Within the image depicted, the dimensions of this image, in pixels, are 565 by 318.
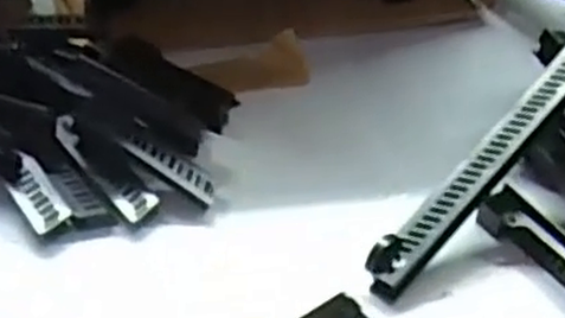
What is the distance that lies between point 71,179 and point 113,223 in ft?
0.13

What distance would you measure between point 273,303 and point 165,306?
58 mm

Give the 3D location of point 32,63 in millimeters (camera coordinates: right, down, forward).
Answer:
(-165, -63, 595)

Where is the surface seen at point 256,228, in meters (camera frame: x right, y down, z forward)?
(-0.015, 0.041, 0.528)

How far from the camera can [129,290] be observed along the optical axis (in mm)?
490

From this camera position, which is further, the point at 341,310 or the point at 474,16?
the point at 474,16

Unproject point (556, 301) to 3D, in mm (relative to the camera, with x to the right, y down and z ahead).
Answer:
(151, 79, 480)

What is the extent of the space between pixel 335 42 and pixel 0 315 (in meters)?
0.35

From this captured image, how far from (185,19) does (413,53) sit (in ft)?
0.68

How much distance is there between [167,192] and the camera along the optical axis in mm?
534

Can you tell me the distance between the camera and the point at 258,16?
2.512ft

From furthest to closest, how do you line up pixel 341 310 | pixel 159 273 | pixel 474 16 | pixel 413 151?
1. pixel 474 16
2. pixel 413 151
3. pixel 159 273
4. pixel 341 310

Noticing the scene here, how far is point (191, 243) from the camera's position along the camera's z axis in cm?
51.7

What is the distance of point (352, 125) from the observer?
0.62 metres

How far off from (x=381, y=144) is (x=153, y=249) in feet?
0.59

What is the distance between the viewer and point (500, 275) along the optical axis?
49.7 cm

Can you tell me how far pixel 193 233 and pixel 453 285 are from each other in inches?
6.05

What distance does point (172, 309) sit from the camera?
48.0 centimetres

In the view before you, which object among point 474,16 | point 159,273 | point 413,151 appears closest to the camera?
point 159,273

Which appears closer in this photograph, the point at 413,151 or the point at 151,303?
the point at 151,303

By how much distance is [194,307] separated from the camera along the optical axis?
1.580 ft

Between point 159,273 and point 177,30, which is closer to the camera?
point 159,273

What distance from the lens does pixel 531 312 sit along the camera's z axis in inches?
18.90
